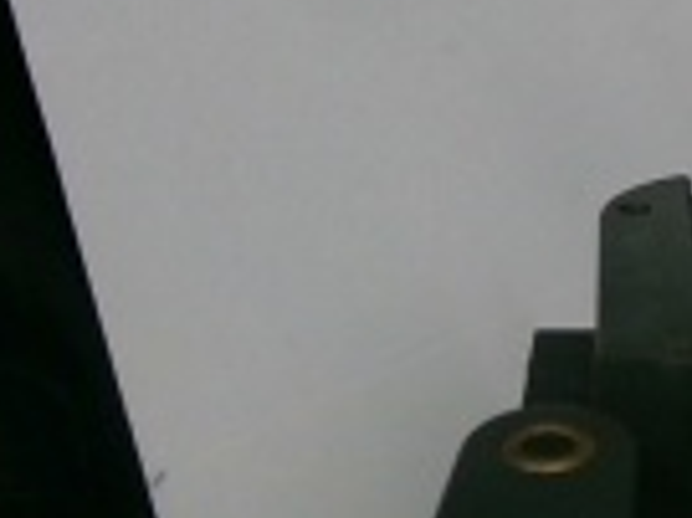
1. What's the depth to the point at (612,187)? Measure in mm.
In this image, the depth of the point at (612,187) is roughly 158mm.
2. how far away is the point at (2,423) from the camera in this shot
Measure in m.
Seen from the camera, the point at (2,423) lies at a depth of 0.211m.
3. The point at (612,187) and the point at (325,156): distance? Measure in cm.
The distance separating the point at (612,187) and the point at (325,156) is roughly 4.4cm.
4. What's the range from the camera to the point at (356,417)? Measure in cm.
Looking through the camera, the point at (356,417) is about 15.4cm away.
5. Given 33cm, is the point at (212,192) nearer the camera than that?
Yes.
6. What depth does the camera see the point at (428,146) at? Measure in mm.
Looking through the camera, the point at (428,146) is about 170mm away.
